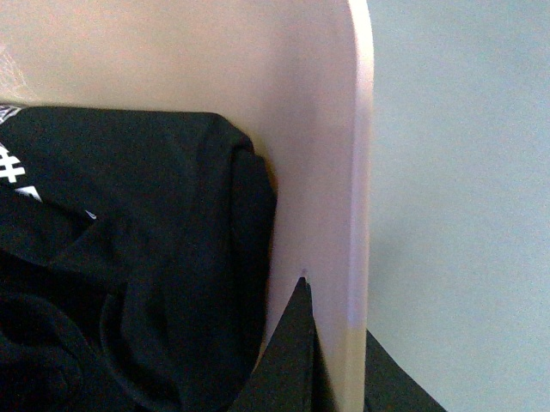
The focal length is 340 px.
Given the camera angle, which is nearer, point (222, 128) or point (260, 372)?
point (260, 372)

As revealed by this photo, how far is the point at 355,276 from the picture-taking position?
0.063 meters

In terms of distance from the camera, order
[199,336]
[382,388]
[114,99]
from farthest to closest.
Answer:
[114,99] > [199,336] > [382,388]

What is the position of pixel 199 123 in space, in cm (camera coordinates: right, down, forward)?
(-4.2, -4.9, 19.2)

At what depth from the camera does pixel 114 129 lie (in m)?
0.200

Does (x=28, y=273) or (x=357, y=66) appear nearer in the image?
(x=357, y=66)

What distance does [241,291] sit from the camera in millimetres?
174

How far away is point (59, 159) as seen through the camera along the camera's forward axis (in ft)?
0.660

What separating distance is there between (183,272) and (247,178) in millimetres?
59

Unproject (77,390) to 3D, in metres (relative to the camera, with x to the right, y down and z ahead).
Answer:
(-0.114, 0.104, 0.195)

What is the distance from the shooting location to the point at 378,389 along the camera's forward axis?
61 mm

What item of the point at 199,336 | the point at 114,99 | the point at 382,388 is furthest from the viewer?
the point at 114,99

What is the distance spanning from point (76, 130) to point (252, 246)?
127 mm

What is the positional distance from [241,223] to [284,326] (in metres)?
0.105

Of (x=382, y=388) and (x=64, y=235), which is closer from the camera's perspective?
(x=382, y=388)

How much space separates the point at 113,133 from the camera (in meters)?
0.199

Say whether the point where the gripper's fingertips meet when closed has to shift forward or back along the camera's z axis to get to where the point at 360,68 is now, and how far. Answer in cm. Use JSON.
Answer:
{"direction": "back", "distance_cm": 3.3}

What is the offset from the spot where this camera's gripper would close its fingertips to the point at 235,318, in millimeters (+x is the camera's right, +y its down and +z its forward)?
(-28, 30, 67)

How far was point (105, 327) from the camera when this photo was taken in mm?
190

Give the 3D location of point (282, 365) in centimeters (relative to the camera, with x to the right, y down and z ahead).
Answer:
(0.1, 3.0, 6.6)

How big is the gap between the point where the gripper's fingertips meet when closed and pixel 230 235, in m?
0.084

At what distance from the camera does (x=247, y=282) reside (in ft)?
0.572

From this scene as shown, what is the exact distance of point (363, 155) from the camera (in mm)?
65

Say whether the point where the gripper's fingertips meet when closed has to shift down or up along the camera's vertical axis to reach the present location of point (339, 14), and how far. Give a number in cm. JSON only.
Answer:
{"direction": "up", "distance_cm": 6.6}

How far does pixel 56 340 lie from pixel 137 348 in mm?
59

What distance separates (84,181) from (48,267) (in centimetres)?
5.6

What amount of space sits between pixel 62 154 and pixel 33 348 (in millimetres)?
114
